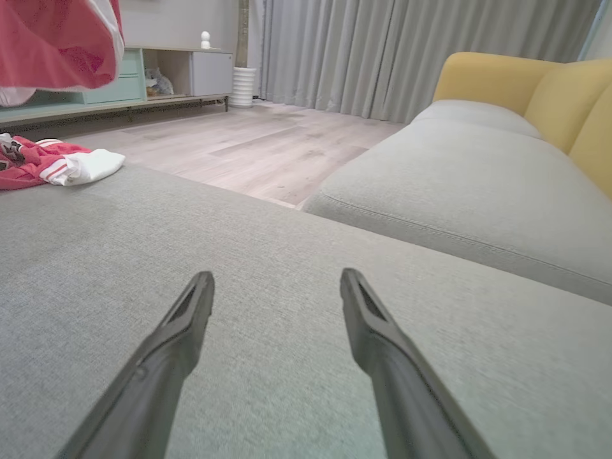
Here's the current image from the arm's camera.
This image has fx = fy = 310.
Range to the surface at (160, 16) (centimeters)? approximately 244.0 cm
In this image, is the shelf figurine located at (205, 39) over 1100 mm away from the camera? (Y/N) Y
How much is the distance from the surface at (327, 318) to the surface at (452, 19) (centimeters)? approximately 364.2 cm
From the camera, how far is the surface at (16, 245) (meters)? approximately 0.233 m
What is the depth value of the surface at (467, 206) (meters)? approximately 0.514 m
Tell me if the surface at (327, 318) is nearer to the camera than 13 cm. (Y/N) N
